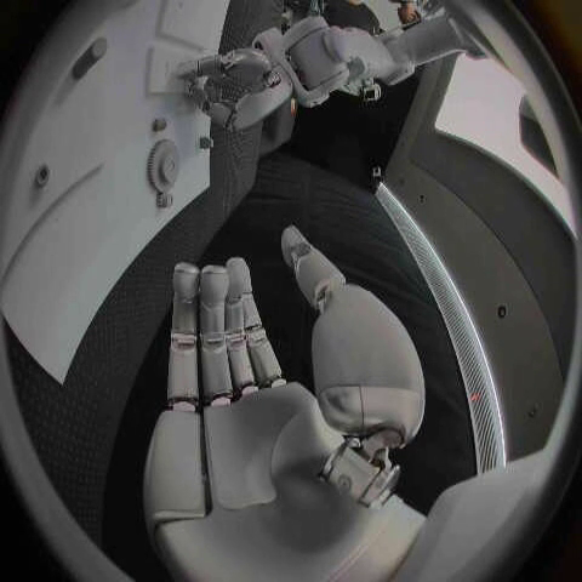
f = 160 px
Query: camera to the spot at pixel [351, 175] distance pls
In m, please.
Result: Approximately 2.40 m.
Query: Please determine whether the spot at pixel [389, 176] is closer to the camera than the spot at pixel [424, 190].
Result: No
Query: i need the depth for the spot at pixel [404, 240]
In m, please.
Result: Roughly 1.77 m.
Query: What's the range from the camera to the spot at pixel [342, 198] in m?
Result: The spot at pixel [342, 198] sits about 1.85 m away.
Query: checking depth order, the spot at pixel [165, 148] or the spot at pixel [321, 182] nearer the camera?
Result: The spot at pixel [165, 148], it seems.
